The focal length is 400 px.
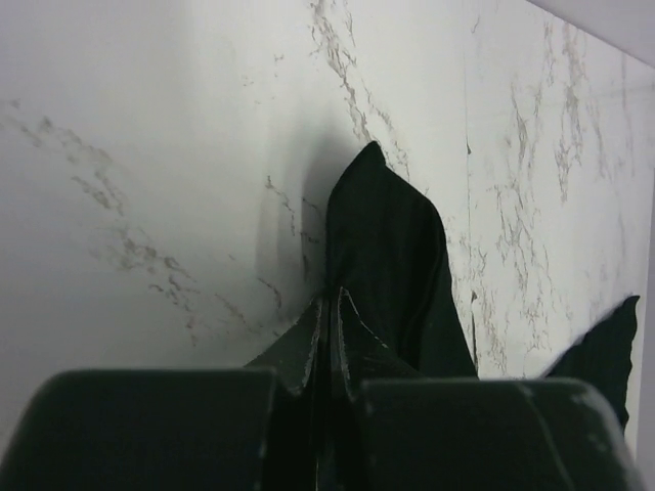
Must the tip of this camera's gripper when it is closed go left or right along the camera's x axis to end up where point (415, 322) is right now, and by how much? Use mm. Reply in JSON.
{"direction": "right", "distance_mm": 40}

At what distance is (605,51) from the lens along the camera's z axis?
0.359 meters

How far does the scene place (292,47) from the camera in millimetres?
133

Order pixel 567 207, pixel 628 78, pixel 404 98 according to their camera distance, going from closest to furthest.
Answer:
pixel 404 98 < pixel 567 207 < pixel 628 78

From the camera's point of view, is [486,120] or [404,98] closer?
[404,98]

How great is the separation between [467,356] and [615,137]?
0.327 metres

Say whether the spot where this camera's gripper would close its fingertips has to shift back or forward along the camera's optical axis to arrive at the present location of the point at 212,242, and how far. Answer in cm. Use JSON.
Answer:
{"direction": "back", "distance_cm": 2.9}

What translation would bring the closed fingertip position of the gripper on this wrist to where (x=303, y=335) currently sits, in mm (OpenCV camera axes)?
(-6, 3, -51)

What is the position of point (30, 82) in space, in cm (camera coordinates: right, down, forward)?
(-6.7, -3.6, 8.7)

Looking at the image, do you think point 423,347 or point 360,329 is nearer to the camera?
point 360,329

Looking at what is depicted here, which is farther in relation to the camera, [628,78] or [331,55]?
[628,78]

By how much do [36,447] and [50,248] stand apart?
7.7 cm

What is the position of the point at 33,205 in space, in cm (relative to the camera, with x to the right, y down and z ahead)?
(-6.8, -1.0, 8.9)

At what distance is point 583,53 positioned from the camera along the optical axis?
322 millimetres

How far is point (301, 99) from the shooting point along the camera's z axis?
0.138 metres

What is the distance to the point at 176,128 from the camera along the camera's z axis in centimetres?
11.0

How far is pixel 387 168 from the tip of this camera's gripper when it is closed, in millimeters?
61

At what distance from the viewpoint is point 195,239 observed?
116mm

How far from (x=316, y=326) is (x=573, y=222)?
31.5cm

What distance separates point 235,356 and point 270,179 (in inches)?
2.30

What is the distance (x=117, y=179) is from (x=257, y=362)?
0.059 meters

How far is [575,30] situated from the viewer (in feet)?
1.012

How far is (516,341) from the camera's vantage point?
0.277 metres

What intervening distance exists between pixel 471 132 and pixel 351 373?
0.593 feet

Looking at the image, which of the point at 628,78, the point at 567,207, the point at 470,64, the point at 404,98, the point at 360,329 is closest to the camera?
the point at 360,329

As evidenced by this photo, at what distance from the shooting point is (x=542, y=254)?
11.71 inches

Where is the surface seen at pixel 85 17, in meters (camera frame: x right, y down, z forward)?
(-0.058, -0.054, 0.093)
